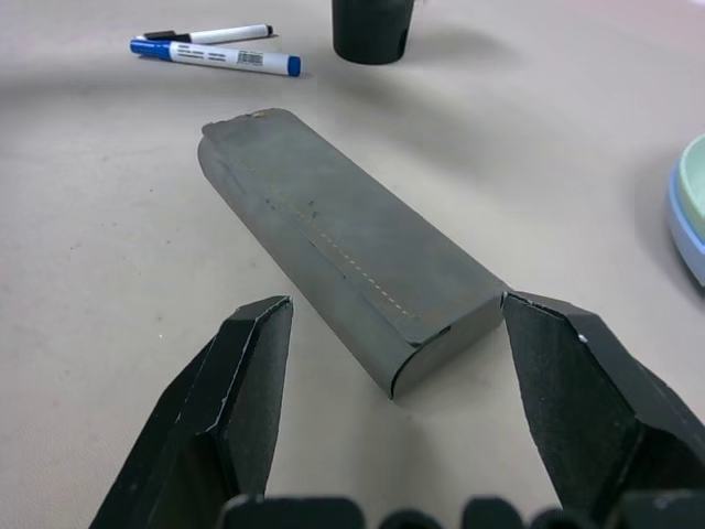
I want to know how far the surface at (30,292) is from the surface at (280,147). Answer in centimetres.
11.8 centimetres
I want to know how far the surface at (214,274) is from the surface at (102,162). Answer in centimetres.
10.4 centimetres
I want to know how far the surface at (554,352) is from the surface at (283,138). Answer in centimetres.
16.3 centimetres
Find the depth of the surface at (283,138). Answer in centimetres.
20.6 centimetres
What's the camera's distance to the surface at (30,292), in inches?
6.5 inches
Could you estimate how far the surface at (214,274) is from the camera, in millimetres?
180 millimetres
